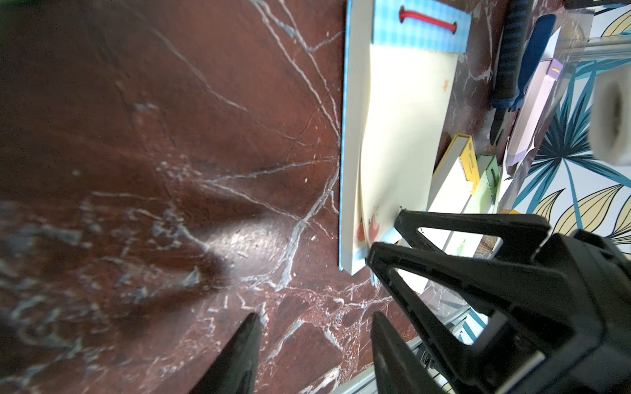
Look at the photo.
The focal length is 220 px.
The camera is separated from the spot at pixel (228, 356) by 70 mm.
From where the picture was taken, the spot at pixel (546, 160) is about 622 mm away.
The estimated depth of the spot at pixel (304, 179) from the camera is 115 mm.
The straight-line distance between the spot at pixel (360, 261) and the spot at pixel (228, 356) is 99 mm.
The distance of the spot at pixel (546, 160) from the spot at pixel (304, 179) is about 837 mm.
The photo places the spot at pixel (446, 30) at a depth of 121 mm.
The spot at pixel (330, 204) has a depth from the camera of 133 mm.
